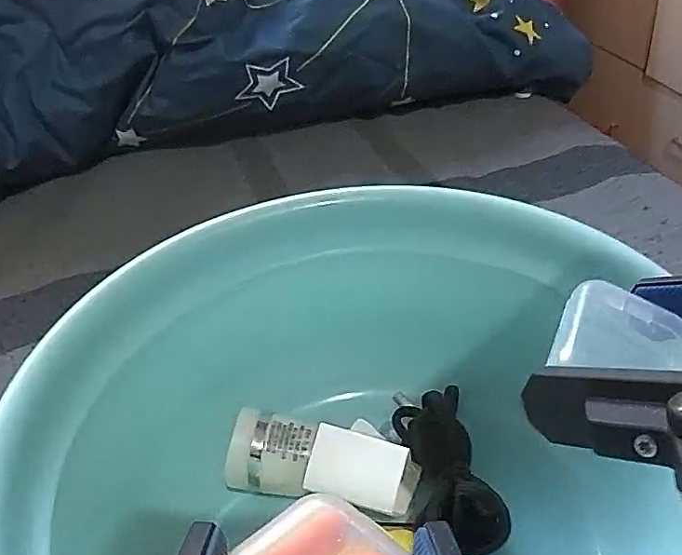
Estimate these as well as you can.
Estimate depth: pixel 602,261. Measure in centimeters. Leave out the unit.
22.2
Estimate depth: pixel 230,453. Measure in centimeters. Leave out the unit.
22.4
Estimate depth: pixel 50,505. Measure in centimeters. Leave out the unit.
16.1
